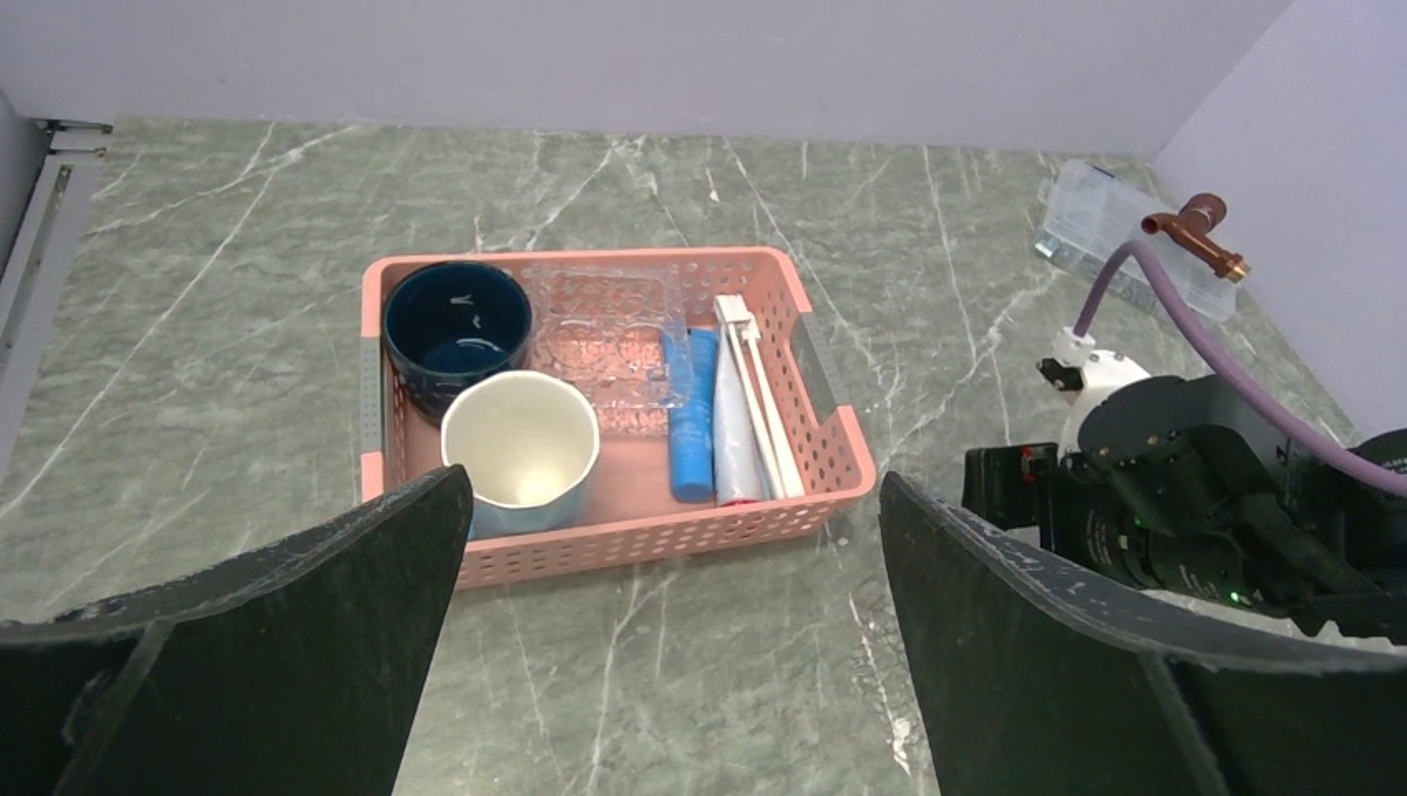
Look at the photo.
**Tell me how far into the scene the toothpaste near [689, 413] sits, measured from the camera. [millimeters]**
510 millimeters

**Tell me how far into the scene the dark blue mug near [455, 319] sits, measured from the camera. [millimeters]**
481 millimeters

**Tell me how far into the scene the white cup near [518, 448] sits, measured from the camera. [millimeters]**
401 millimeters

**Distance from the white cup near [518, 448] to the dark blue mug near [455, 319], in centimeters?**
13.1 centimeters

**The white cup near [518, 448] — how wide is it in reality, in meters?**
0.080 meters

